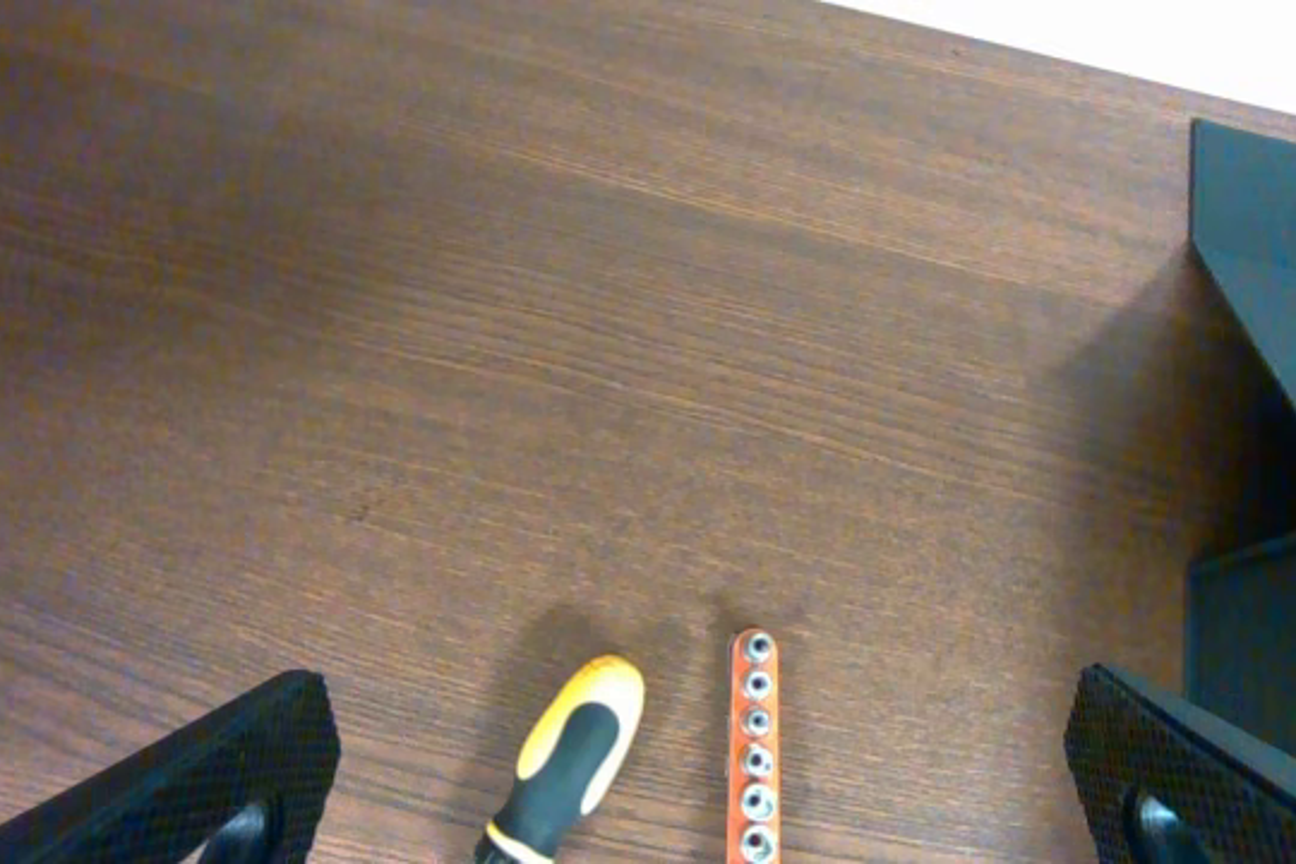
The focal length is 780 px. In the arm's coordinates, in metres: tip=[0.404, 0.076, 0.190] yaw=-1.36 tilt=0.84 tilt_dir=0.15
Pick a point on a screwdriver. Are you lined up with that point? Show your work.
Screwdriver: at (574, 747)
Spot straight below the gripper: (663, 731)
Offset right in the picture ≈ -0.029 m
Offset up in the picture ≈ -0.005 m
Picture right, in the arm's axes = (cos(yaw), sin(yaw)) = (cos(-1.36), sin(-1.36)) = (0.209, -0.978)
Picture up, in the arm's axes = (-sin(yaw), cos(yaw)) = (0.978, 0.209)
Move = offset right × picture right + offset up × picture up = -0.029 × (0.209, -0.978) + (-0.005) × (0.978, 0.209) = (-0.011, 0.027) m
Goal = tip + move = (0.404, 0.076) + (-0.011, 0.027) = (0.393, 0.103) m
Length of the move = √((-0.011)² + 0.027²) = 0.029 m
Lined up (within 0.02 m)? 0.029 ≥ 0.02, so no
